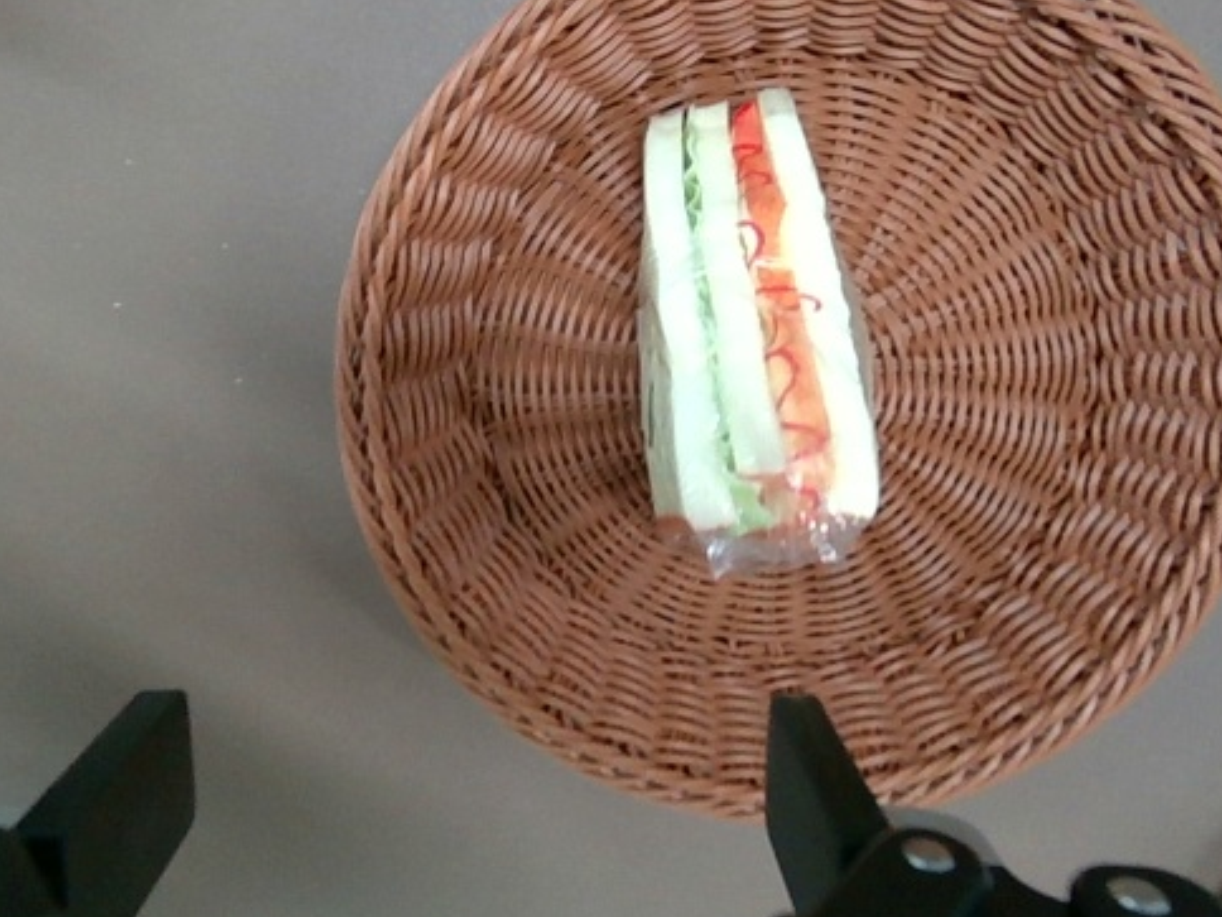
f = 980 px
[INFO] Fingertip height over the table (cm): 20.7
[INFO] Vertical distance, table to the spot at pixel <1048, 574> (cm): 2.3
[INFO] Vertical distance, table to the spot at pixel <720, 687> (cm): 2.1
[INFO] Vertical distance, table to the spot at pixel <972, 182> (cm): 1.5
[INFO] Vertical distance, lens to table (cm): 35.8
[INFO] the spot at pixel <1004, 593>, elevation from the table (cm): 1.7
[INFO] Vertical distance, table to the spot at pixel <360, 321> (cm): 5.3
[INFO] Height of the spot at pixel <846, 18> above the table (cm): 2.9
